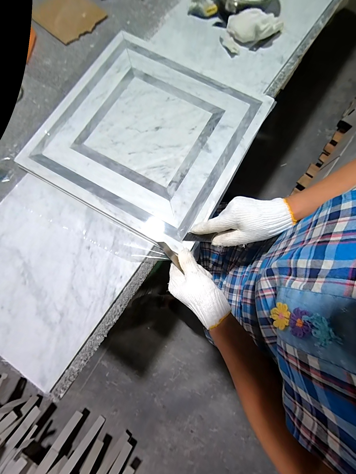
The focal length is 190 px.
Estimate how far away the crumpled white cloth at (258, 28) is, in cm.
44.8
